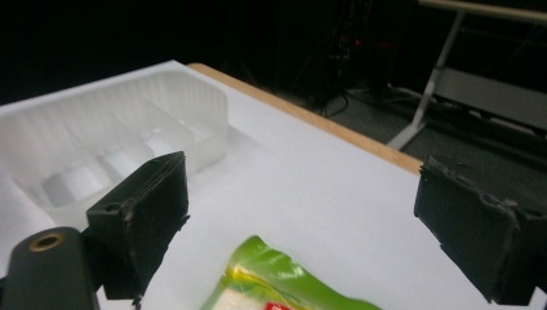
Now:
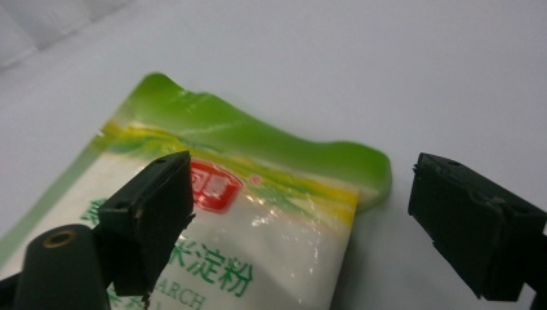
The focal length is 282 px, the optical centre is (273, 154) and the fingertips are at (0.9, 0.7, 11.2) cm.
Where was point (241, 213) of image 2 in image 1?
out of view
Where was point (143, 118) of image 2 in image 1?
[243, 262]
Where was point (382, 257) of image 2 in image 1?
out of view
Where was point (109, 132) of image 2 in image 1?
[228, 273]
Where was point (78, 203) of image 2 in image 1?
out of view
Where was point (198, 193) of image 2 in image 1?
out of view
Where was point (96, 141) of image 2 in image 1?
[222, 279]
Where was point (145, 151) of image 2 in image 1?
[256, 293]
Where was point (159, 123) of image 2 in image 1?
[253, 268]
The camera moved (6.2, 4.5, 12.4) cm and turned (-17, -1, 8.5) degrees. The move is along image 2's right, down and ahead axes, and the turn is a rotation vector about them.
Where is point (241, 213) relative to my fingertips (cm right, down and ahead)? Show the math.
Same point in image 1: out of view, so can't triangulate
Estimated depth ≈ 11.3 cm
Right of the camera = (x - centre x) · depth / focal length = (241 - 273) · 11.3 / 282 = -1.3 cm
Down from the camera = (y - centre y) · depth / focal length = (213 - 154) · 11.3 / 282 = 2.4 cm
From the fingertips = (right, down, depth) - fingertips = (-1.3, 2.4, 11.3) - (0.9, 0.7, 11.2) = (-2.2, 1.7, 0.1) cm
Between the fingers? maybe
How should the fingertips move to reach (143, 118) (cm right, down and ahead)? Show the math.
Same point in image 1: (243, 262)
Lens distortion: small
Without the rotation = (243, 262) rotated by (17, 1, -8.5) degrees = (259, 176)
Parallax in x = 259 - 143 = 116 px
Pixels from centre = 259 - 273 = -14 px
Depth = (focal length · move right - pixels from centre · move ahead) / parallax = (282 · 6.2 - (-14) · 12.4) / 116 = (1748.4 - (-173.6)) / 116 = 1922 / 116 = 16.6 cm
Right of the camera = (x - centre x) · depth / focal length = (143 - 273) · 16.6 / 282 = -7.7 cm
Down from the camera = (y - centre y) · depth / focal length = (118 - 154) · 16.6 / 282 = -2.1 cm
From the fingertips = (right, down, depth) - fingertips = (-7.7, -2.1, 16.6) - (0.9, 0.7, 11.2) = (-8.6, -2.8, 5.4) cm
Between the fingers? no
